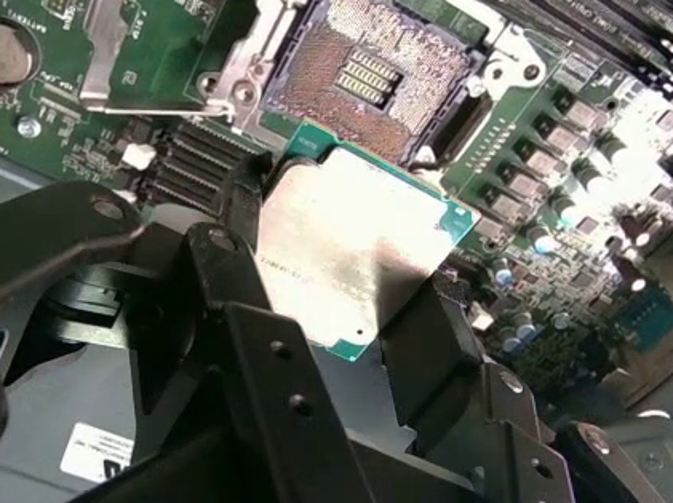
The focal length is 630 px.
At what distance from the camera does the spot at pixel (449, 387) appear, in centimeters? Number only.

13.0

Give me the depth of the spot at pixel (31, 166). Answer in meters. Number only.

0.234

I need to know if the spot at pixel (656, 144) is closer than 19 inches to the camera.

Yes

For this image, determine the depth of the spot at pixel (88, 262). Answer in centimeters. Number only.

9.4

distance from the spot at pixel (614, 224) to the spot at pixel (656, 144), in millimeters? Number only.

34

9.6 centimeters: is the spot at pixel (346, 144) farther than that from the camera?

Yes

